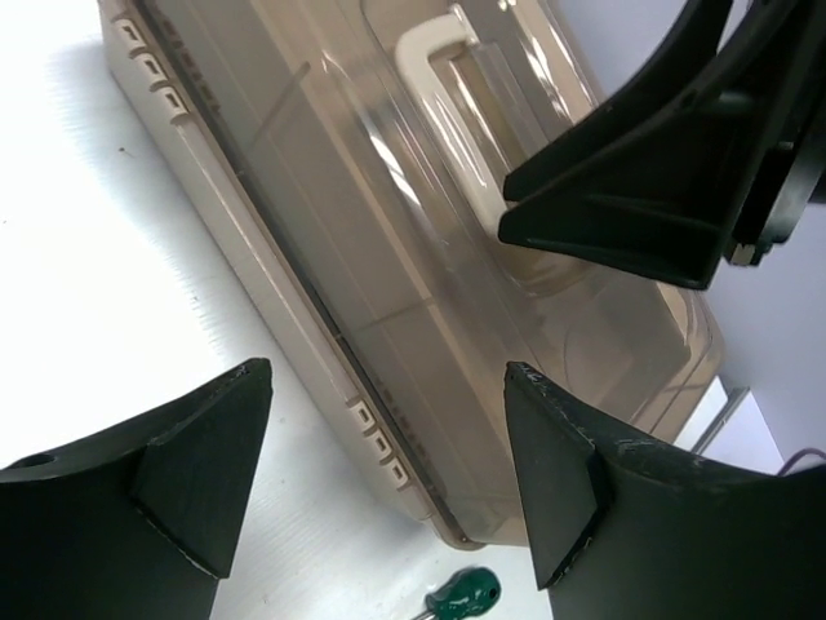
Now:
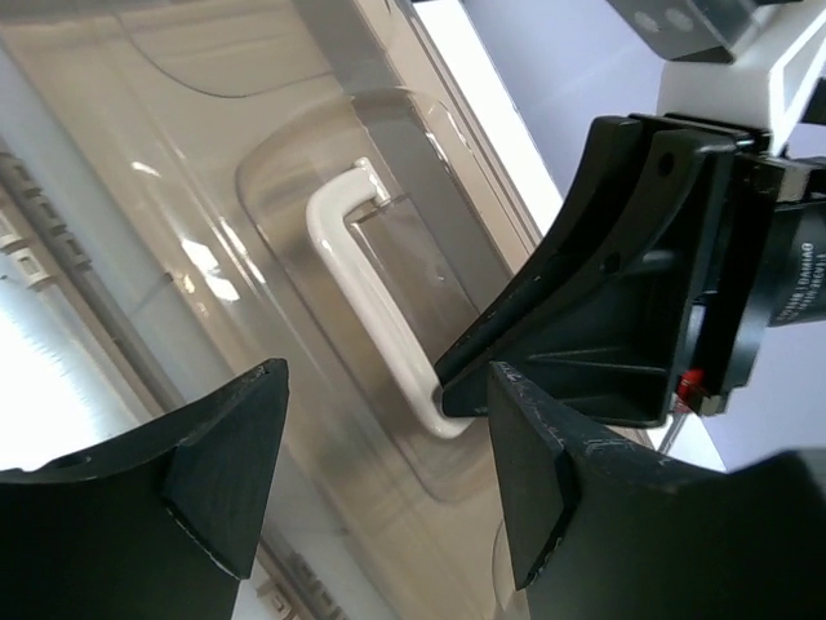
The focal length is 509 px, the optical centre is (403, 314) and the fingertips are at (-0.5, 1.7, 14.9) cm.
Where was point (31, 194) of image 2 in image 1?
[176, 45]
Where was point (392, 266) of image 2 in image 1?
[480, 97]
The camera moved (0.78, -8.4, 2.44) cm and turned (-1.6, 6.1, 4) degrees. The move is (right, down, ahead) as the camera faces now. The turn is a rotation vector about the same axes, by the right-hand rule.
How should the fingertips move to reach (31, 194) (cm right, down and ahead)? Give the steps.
Match in image 1: (176, 45)
Lens distortion: small
With the camera's turn undone = (176, 45) rotated by (1.6, -6.1, -4) degrees = (83, 30)
Shift in y = 30 − 194 = -164 px
Pixels from centre = 30 − 314 = -284 px
Depth = (focal length × move down − pixels from centre × move ahead) ÷ shift = (509 × (-8.4) − (-284) × 2.44) ÷ (-164) = (-4275.6 − (-692.96)) ÷ (-164) = -3582.64 ÷ (-164) = 21.8 cm
Right of the camera ≈ -16.1 cm
Down from the camera ≈ -5.3 cm
From the fingertips = (right, down, depth) − fingertips = (-16.1, -5.3, 21.8) − (-0.5, 1.7, 14.9) = (-15.6, -7.0, 6.9) cm
Between the fingers? no
